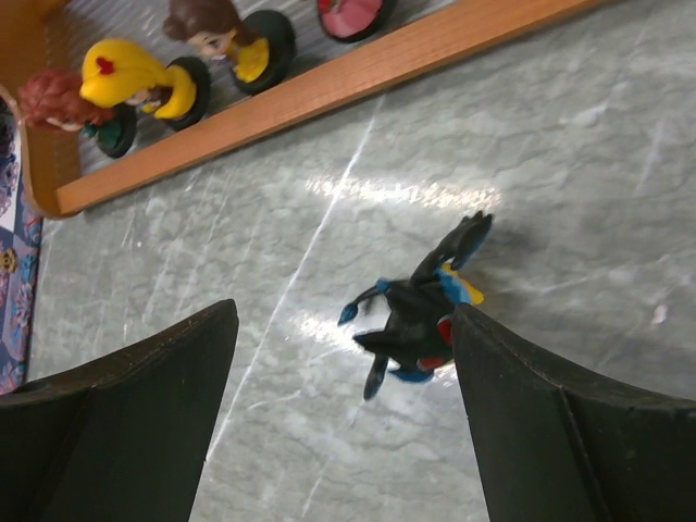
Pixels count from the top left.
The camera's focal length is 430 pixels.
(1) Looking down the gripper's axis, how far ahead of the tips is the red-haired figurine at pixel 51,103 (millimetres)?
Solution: Only counting the approach direction, the red-haired figurine at pixel 51,103 is forward of the fingertip plane by 149 mm.
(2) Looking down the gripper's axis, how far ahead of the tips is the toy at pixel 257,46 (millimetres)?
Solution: Only counting the approach direction, the toy at pixel 257,46 is forward of the fingertip plane by 142 mm.
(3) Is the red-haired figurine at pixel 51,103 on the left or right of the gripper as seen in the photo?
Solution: With the gripper as reference, the red-haired figurine at pixel 51,103 sits to the left.
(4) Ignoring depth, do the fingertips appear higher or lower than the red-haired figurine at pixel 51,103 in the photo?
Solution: In the photo, the fingertips appear lower than the red-haired figurine at pixel 51,103.
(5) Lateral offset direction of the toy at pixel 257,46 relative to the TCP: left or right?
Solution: Measured against the claw, the toy at pixel 257,46 lies left.
